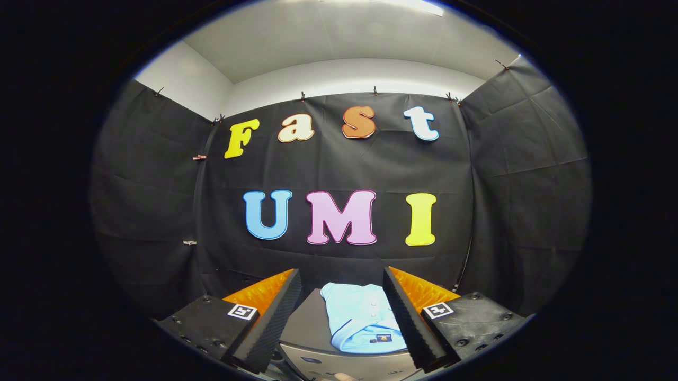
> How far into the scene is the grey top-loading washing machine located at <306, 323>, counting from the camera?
30 cm
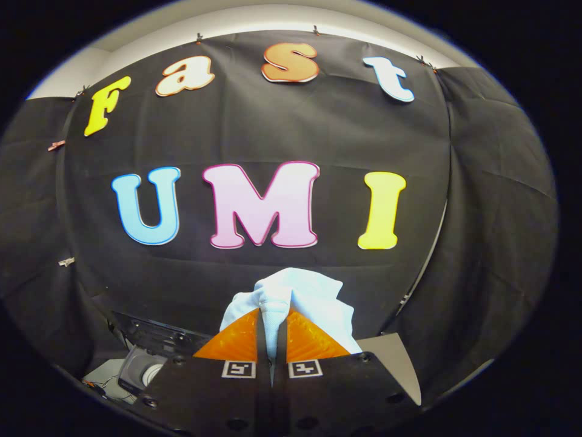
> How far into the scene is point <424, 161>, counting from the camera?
61 cm
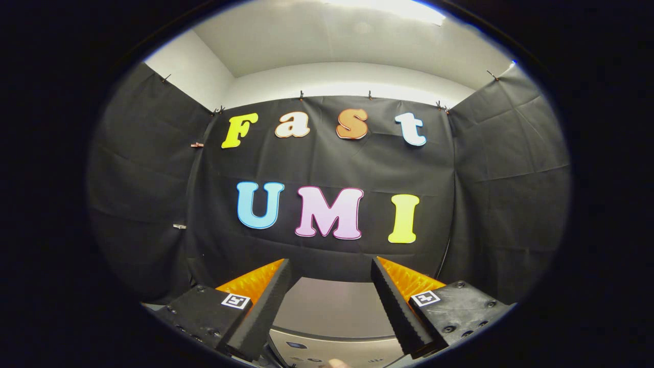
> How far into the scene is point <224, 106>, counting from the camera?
125 cm
